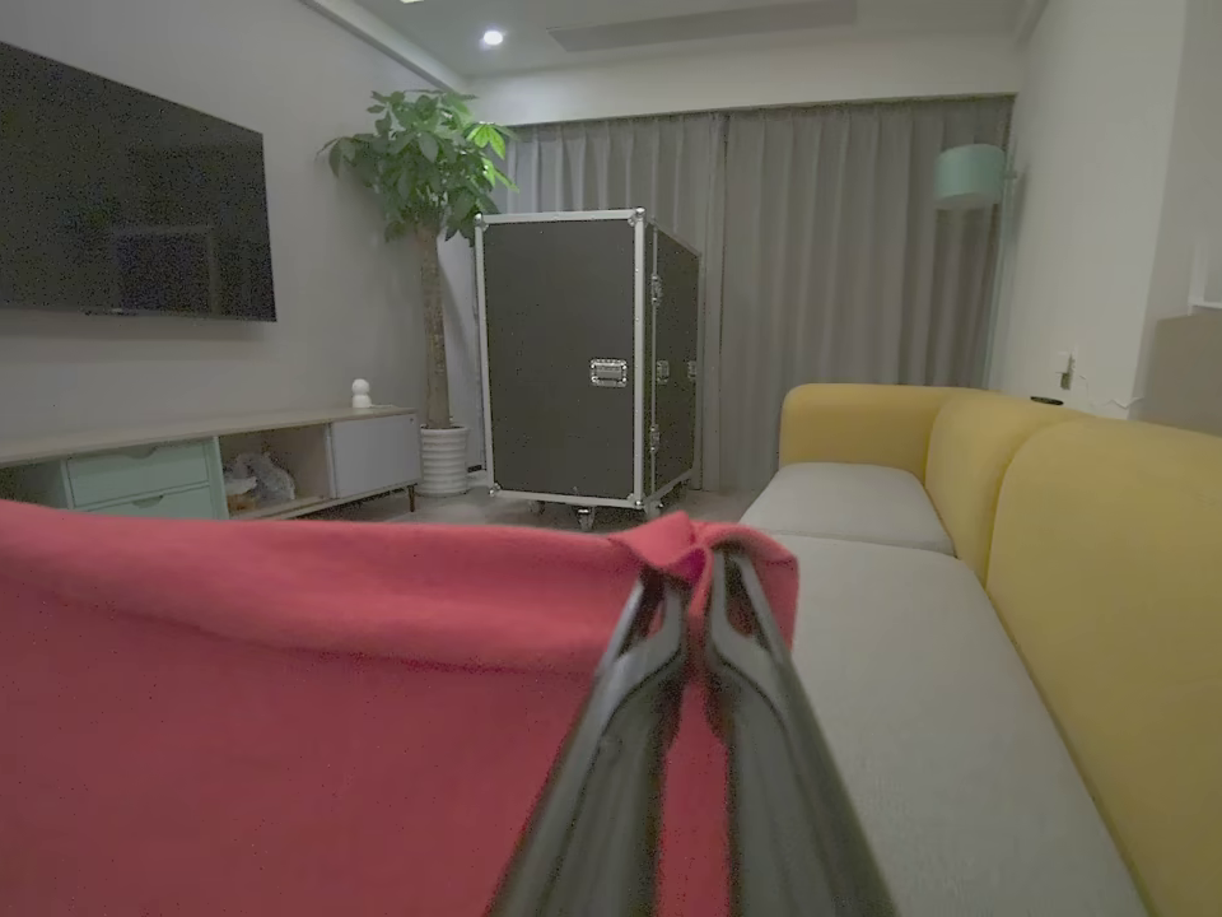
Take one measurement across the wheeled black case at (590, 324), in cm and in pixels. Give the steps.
True span ≈ 117.7 cm
Edges: (586, 212), (598, 505)
Span in pixels = √((598 − 586)² + (505 − 212)²) = 293 px
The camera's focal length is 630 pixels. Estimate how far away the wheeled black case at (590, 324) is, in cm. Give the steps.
Depth = focal length × true span / span in pixels = 630 × 117.7 / 293 = 253.1 cm
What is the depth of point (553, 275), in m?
2.542
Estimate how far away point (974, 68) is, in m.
2.981
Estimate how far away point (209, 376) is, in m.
2.342
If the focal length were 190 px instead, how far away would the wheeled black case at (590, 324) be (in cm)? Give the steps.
Depth = focal length × true span / span in pixels = 190 × 117.7 / 293 = 76.3 cm
